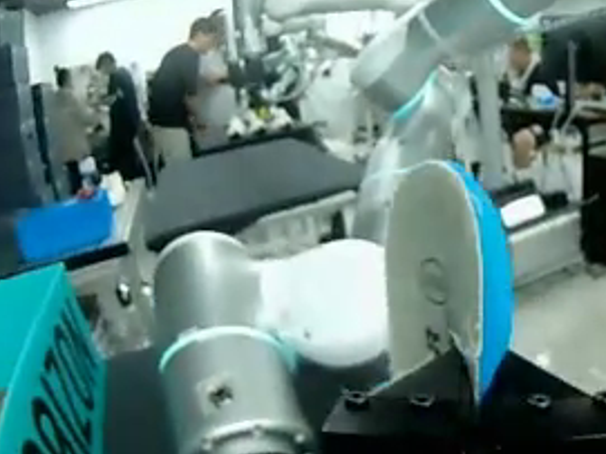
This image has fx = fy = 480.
Prompt: how far between the point at (x=600, y=157) and the point at (x=79, y=294)
1. 8 feet
2. 4 feet
3. 6 feet
Response: 1

Prompt: Roughly how far is the point at (x=517, y=168) from the point at (x=546, y=124) in the actual scene?
1. 2 feet
2. 1 foot
Response: 2

Prompt: Which is the far one, the point at (x=247, y=334) or the point at (x=600, y=157)?
1. the point at (x=600, y=157)
2. the point at (x=247, y=334)
Response: 1

